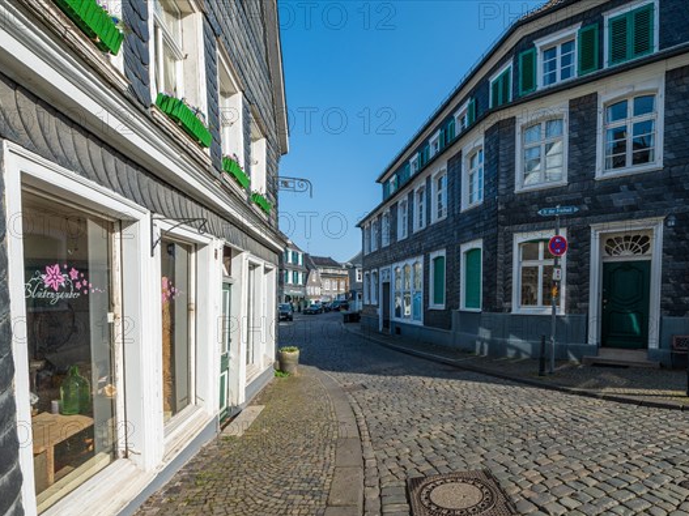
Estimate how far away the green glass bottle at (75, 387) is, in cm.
306.1
